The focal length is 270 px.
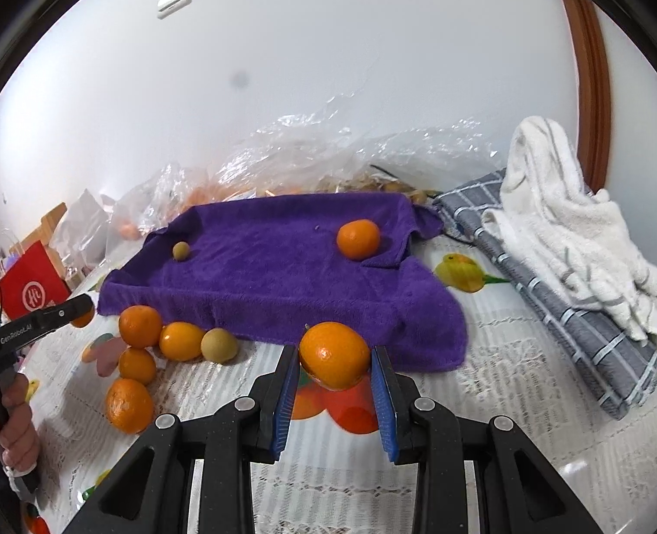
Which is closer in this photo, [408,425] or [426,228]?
[408,425]

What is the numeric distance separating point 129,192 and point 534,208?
586 millimetres

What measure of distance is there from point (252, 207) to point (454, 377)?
332mm

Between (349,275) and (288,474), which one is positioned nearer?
(288,474)

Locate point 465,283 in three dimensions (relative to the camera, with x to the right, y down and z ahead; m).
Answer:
(0.127, 0.013, 0.225)

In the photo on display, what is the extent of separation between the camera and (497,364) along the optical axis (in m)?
0.149

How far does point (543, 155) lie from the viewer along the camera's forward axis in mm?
189

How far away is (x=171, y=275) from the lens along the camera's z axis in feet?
0.946

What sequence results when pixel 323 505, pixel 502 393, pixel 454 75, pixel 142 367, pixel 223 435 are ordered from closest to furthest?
pixel 223 435
pixel 323 505
pixel 502 393
pixel 142 367
pixel 454 75

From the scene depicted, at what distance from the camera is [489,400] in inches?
5.10

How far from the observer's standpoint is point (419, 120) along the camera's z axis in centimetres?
37.6

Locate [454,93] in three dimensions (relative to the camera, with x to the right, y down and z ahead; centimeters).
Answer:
(20.6, -29.4, 34.0)

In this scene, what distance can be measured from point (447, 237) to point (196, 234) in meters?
0.352

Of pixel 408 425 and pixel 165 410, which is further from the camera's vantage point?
pixel 165 410

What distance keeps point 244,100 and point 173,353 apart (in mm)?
436

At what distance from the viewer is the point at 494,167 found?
12.31 inches

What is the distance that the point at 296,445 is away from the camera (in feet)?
0.419

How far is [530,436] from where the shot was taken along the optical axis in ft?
0.329

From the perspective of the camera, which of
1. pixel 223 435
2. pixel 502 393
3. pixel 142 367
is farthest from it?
pixel 142 367

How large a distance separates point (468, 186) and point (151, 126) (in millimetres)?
631

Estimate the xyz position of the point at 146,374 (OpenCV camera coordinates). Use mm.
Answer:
(-144, 81, 161)

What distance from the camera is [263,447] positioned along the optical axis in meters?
0.060

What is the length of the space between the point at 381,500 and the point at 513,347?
141 mm
